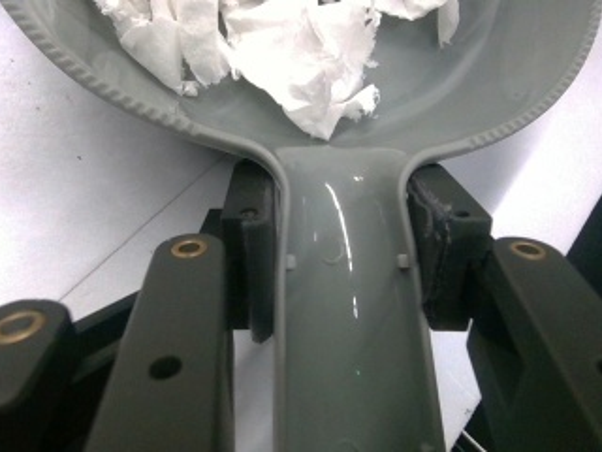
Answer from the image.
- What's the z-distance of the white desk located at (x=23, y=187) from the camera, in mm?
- 116 mm
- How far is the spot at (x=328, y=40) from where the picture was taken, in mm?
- 122 mm
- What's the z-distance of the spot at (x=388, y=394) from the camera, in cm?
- 8 cm
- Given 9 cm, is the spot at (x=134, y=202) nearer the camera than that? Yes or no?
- No
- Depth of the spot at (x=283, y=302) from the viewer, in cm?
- 9 cm
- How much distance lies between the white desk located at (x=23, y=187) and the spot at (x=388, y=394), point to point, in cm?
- 11 cm
